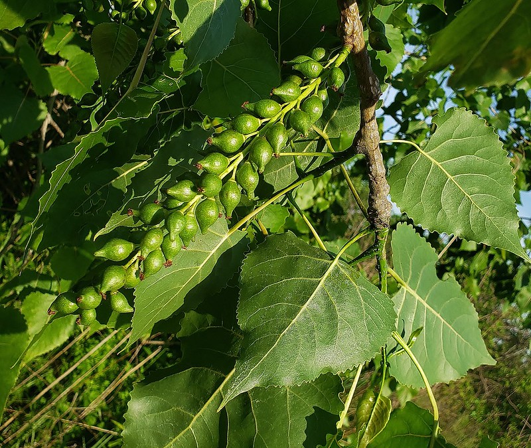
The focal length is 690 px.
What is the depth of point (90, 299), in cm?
28.7
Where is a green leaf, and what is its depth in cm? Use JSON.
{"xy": [303, 316], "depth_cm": 32.4}
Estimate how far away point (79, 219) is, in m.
0.41
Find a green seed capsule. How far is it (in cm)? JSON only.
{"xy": [229, 196], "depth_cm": 29.3}
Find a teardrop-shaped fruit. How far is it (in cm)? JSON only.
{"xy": [115, 249], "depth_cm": 28.7}
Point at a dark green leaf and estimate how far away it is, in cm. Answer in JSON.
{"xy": [113, 50], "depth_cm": 33.7}
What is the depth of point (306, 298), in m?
0.33
